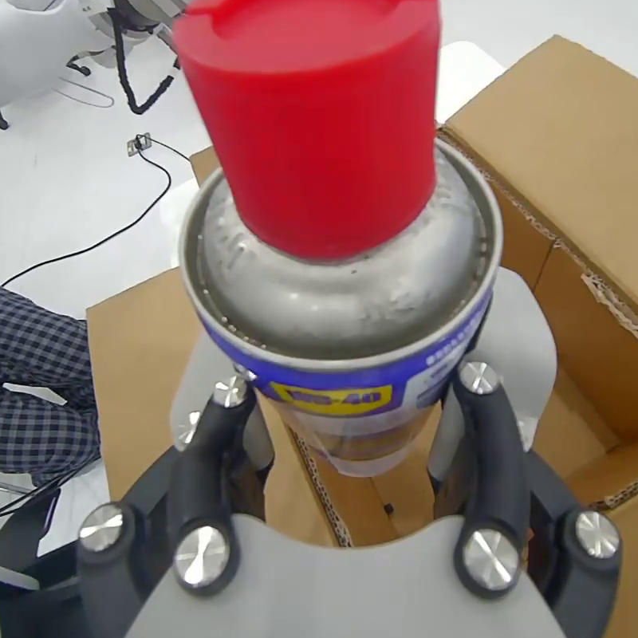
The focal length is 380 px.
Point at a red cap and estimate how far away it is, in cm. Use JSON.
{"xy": [310, 61], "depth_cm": 4.2}
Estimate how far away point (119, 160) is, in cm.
170.2
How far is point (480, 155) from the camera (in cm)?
30.9
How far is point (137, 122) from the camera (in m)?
1.823
